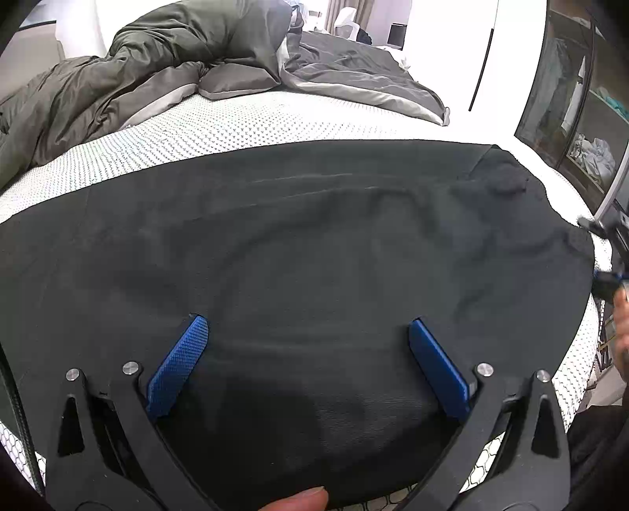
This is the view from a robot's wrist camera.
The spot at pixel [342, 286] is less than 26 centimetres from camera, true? Yes
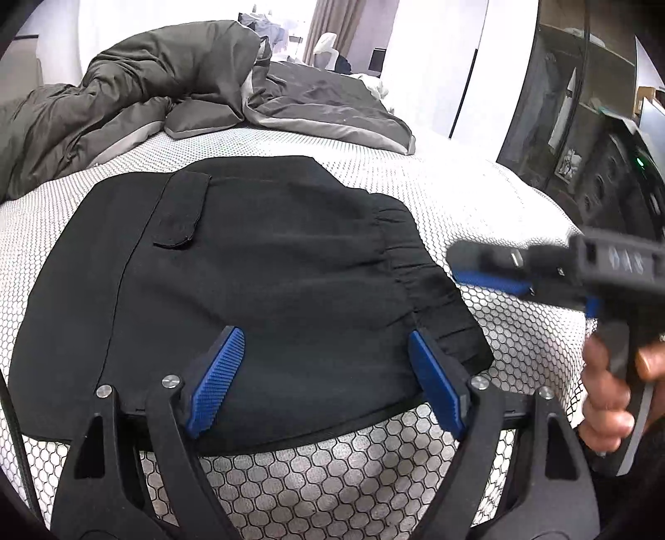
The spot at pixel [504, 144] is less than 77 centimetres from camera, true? No
